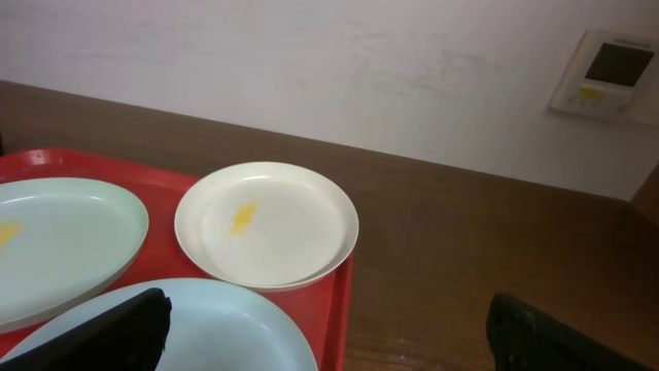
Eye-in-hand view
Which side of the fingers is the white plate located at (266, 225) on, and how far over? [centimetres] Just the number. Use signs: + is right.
-6.7
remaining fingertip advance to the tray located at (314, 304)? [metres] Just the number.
0.153
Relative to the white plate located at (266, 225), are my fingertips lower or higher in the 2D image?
Lower
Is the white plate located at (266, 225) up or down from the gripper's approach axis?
down
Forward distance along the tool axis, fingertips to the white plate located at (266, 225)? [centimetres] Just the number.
23.9
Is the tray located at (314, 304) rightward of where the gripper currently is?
No
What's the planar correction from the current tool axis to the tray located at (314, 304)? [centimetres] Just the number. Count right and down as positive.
[-1.2, 14.8]
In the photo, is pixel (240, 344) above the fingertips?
No
